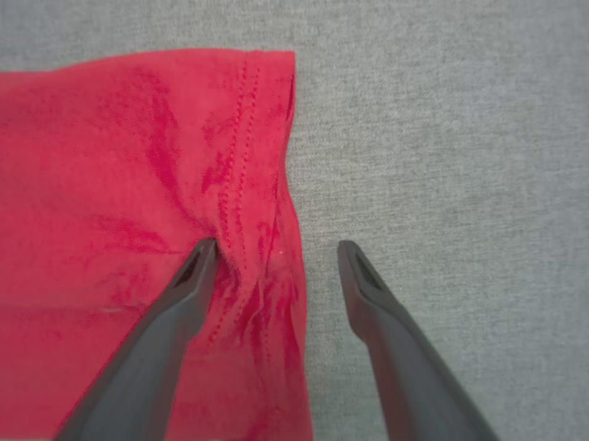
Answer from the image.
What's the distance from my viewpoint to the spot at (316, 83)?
11.4 centimetres
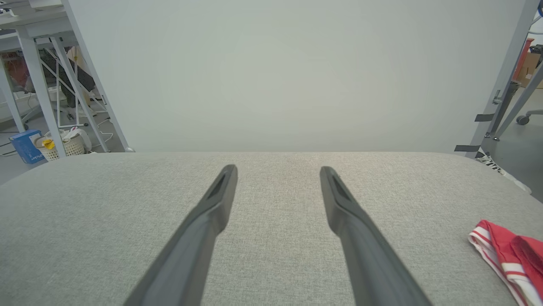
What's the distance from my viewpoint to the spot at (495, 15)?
39.5 centimetres
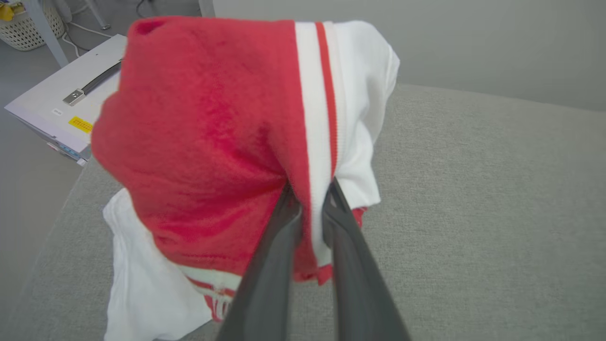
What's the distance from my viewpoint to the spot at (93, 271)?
17.0 centimetres
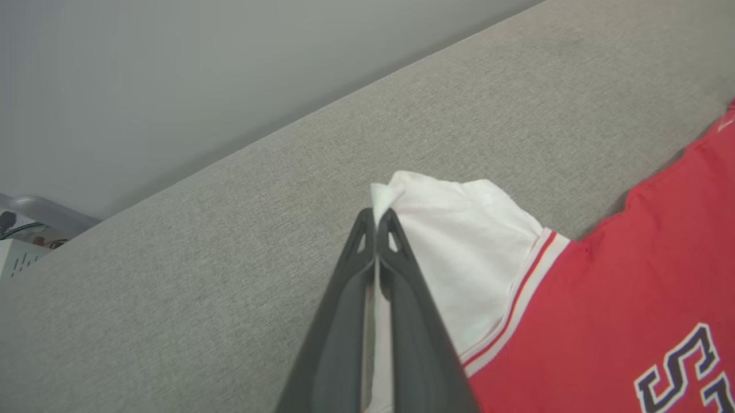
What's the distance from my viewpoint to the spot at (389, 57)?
46.4 centimetres
